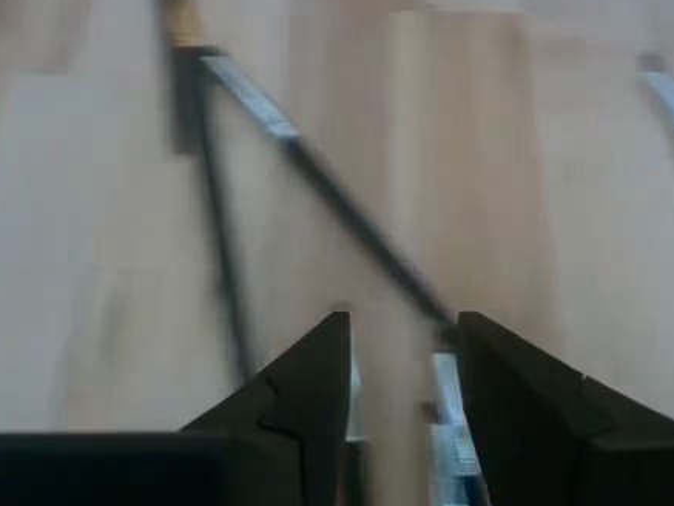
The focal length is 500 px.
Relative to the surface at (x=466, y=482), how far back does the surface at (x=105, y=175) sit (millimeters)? about 40 mm
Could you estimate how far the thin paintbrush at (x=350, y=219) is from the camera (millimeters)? about 146 mm
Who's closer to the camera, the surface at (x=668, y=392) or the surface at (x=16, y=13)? the surface at (x=668, y=392)
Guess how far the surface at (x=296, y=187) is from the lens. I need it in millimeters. about 152 mm
